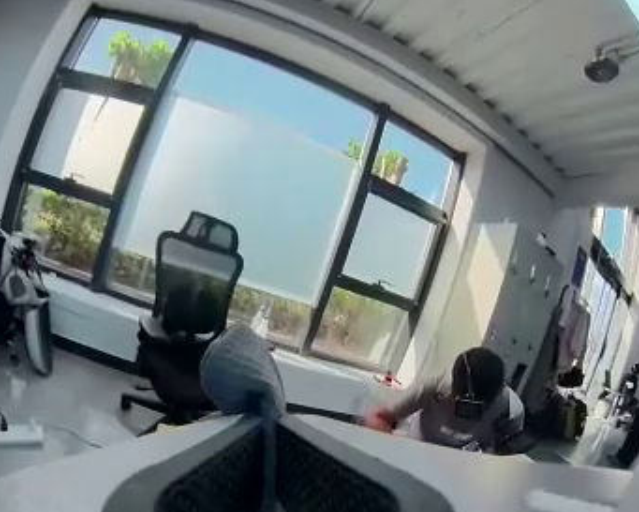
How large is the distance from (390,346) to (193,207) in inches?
79.74

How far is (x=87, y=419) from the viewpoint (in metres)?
0.925

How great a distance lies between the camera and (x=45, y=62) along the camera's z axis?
1219 mm

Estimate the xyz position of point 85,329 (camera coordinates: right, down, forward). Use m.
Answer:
(-1.470, 0.456, 1.368)

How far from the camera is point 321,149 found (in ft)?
7.170

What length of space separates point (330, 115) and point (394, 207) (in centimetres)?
91.0

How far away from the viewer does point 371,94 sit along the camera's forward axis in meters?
2.196

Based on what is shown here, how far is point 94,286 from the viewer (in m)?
1.582

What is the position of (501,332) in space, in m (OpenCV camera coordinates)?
(1.315, 0.521, 1.875)

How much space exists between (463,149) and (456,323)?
156.4 cm

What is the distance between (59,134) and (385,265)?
279.4cm

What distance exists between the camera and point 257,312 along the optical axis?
6.870 feet

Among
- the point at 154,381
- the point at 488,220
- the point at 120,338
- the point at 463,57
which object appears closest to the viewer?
the point at 154,381

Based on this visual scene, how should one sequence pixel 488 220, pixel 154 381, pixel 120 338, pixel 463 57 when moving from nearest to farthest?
pixel 154 381 → pixel 120 338 → pixel 463 57 → pixel 488 220

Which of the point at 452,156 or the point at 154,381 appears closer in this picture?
the point at 154,381

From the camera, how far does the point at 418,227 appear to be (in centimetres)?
248.7

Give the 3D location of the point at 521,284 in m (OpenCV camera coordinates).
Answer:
(1.494, 0.182, 1.925)

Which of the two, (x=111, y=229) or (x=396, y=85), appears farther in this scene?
(x=396, y=85)

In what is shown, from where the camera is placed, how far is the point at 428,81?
1973 millimetres

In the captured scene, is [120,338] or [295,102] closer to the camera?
[120,338]

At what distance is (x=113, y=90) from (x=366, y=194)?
2089mm

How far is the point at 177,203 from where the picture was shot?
6.039ft

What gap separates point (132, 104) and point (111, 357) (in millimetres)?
1825
